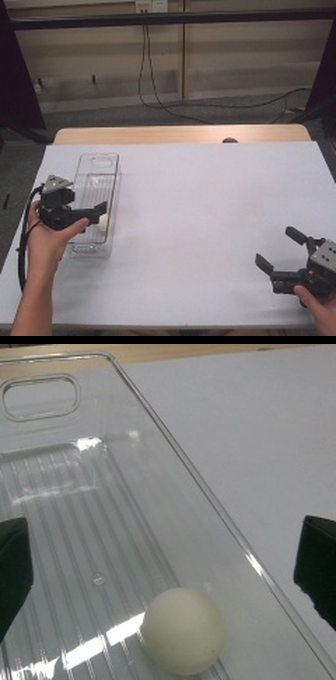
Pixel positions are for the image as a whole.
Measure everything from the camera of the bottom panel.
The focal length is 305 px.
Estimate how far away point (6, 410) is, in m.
0.21
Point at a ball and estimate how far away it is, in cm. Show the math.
Location: (182, 630)
Endpoints: (153, 601), (213, 661)
Span in pixels = sqrt((213 - 153)**2 + (661 - 601)**2) = 85 px
Real span ~ 3.9 cm
Distance = focal length * real span / span in pixels = 305 * 3.9 / 85 = 14.0 cm
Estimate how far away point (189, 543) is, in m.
0.21
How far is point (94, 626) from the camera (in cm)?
17.0
